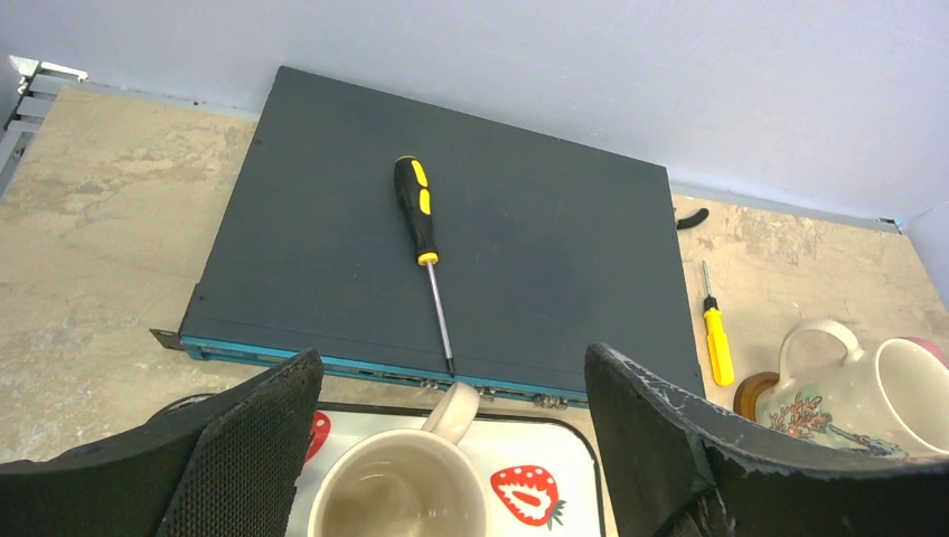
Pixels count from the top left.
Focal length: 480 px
[request] In a sideways sweep starting at the far left edge of the camera view, does the gripper line up with the cream mug near <400, 487> before or after its current spot?
[reply] before
[request] Is the gripper's right side, from the camera's view, the side facing the cream mug near <400, 487>?
[reply] no
[request] If this photo were flipped upside down, would the black-handled screwdriver near <413, 195> appear below the cream mug near <400, 487>?
[reply] yes
